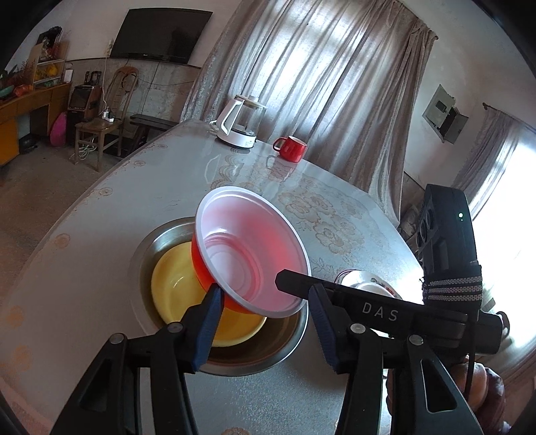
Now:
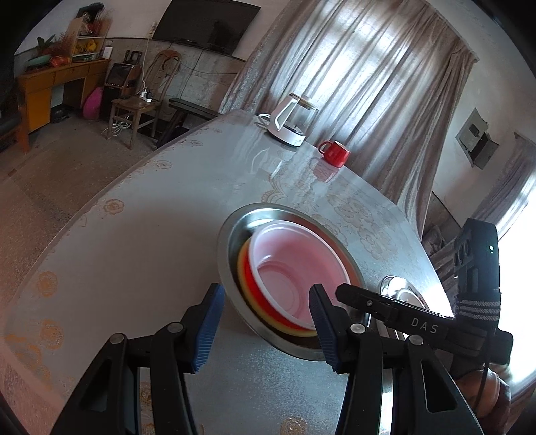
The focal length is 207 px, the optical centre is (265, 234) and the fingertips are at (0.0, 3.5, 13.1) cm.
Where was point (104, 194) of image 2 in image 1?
[55, 229]
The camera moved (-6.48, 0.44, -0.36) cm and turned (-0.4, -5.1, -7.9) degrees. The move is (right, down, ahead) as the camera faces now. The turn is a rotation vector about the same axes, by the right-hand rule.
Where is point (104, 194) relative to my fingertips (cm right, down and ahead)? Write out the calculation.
In image 1: (55, 229)
Lens distortion: too large to triangulate
Depth by eye ≈ 18.8 cm
Right of the camera ≈ -19.4 cm
Down from the camera ≈ -4.7 cm
From the fingertips = (right, down, depth) - fingertips = (-19.4, -4.7, 18.8) - (0.0, 3.5, 13.1) = (-19.4, -8.2, 5.7) cm
Between the fingers? no
